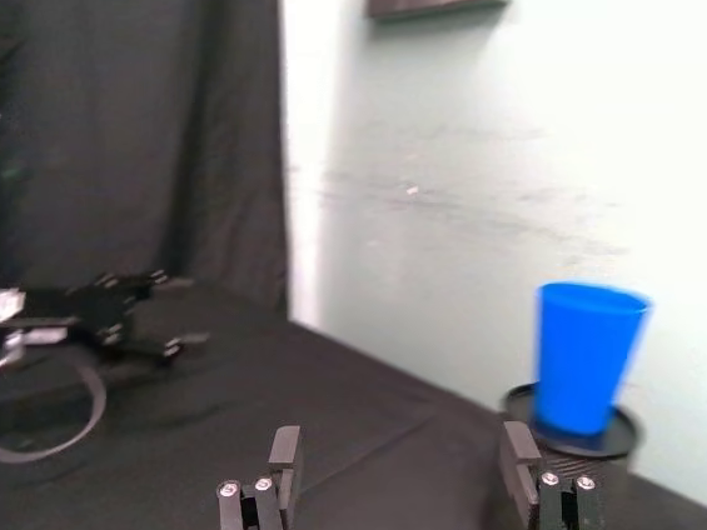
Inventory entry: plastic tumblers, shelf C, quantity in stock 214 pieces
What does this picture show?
A blue cup sits on a round black stand beside a pale wall, with gripper fingers at the bottom edge and another black mechanical gripper at the left over a dark cloth-covered surface.
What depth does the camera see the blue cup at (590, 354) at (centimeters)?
27.2cm.
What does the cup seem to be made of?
It seems to be made of plastic.
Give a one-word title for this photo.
Robotics
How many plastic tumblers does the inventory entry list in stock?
214 pieces
